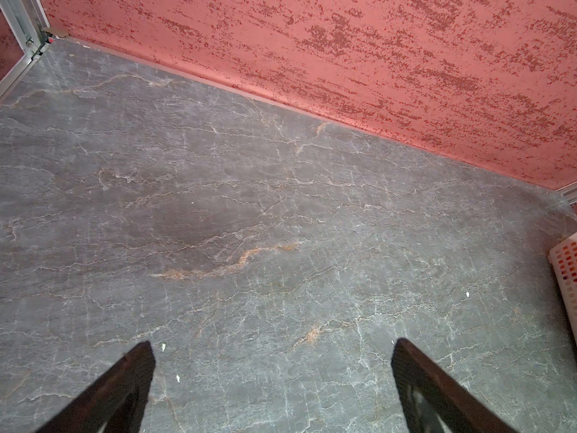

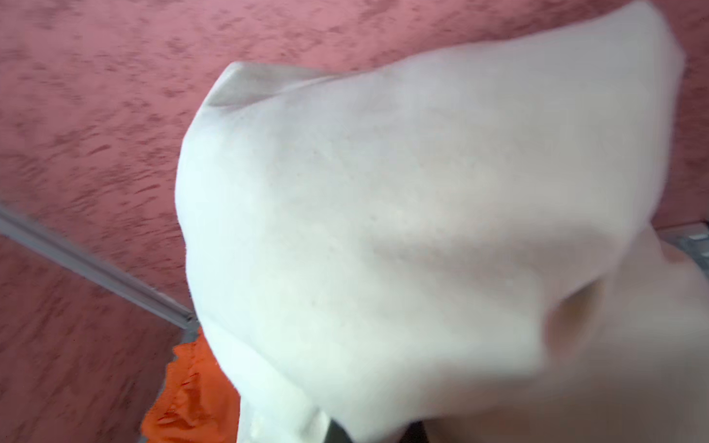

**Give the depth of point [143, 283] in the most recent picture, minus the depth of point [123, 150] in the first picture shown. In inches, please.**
23.3 inches

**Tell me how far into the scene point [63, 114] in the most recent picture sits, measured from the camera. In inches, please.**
18.7 inches

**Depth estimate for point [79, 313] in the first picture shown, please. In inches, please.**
8.3 inches

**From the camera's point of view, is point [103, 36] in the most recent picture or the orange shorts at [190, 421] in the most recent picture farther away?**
the orange shorts at [190, 421] in the most recent picture

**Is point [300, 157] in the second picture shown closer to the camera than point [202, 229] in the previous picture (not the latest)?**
yep

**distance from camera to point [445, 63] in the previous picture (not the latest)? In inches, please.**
16.1 inches

